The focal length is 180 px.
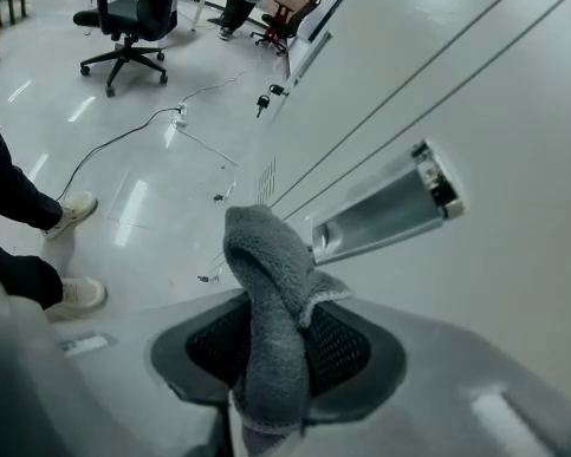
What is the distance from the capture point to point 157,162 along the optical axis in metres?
0.702

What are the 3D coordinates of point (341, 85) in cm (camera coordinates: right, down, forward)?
(5.4, -13.2, 12.9)

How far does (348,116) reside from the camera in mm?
116

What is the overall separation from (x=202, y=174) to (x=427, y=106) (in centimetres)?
91.9

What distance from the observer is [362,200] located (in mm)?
93

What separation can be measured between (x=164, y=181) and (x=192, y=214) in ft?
0.687

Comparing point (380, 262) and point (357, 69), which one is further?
point (357, 69)

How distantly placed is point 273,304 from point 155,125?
1.118 metres

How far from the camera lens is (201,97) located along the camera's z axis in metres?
0.950

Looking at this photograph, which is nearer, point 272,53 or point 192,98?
point 192,98

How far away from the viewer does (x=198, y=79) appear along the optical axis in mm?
982

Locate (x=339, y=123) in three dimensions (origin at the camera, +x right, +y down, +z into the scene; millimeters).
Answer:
(45, -83, 124)

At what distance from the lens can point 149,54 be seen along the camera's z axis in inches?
30.65

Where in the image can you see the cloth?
[264,274]

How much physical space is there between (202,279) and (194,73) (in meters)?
1.518

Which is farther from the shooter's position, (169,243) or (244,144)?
(244,144)

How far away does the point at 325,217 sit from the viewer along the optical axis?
12.2 cm

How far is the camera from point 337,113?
0.422 feet
